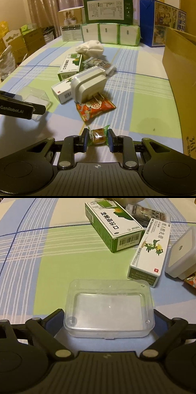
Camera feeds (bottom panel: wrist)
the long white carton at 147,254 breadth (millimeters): 38
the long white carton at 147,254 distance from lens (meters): 0.185
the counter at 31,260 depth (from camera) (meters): 0.210
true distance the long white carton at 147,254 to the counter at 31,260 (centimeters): 17.2
